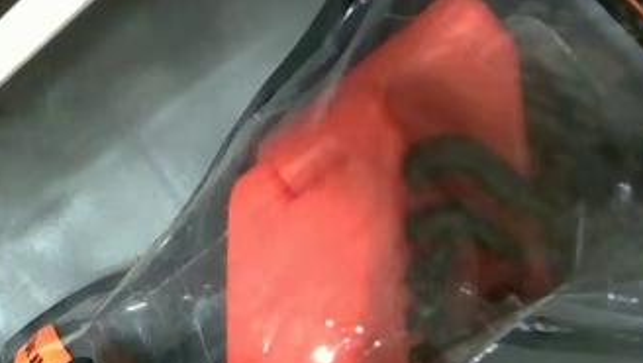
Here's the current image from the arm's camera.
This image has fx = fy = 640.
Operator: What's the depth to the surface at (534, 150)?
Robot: 8.1cm
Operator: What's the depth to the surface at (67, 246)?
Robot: 11.7cm
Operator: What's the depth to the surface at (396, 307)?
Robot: 7.7cm
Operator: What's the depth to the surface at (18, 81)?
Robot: 8.9cm
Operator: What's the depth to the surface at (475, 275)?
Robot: 7.9cm
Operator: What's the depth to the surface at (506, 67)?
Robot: 7.9cm
